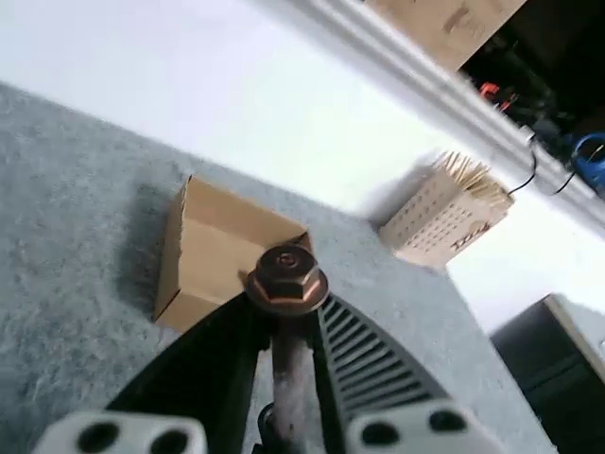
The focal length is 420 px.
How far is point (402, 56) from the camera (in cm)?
51.5
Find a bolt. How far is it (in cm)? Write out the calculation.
Location: (285, 278)
Edges: (253, 301), (316, 264)
Size in the image = √((316 - 253)² + (301 - 264)²) = 73 px
Physical size ≈ 2.0 cm
Depth = focal length × physical size / size in the image = 420 × 2.0 / 73 = 11.5 cm
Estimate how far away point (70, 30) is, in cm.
42.2
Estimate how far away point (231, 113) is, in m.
0.532
